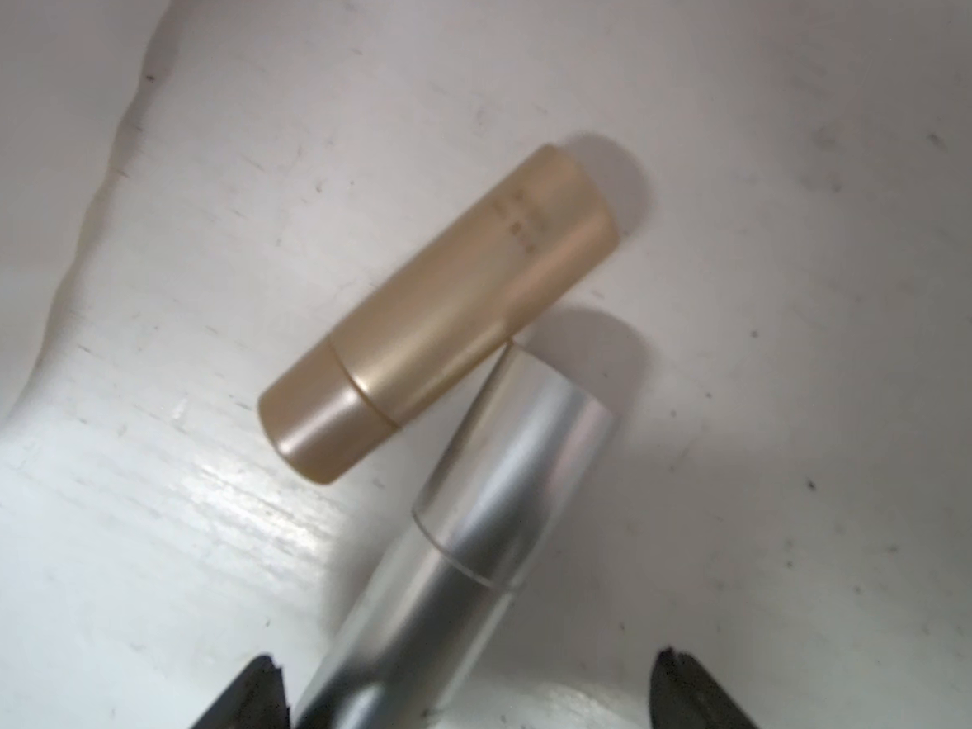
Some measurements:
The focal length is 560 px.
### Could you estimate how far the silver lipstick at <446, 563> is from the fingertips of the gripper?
2.3 cm

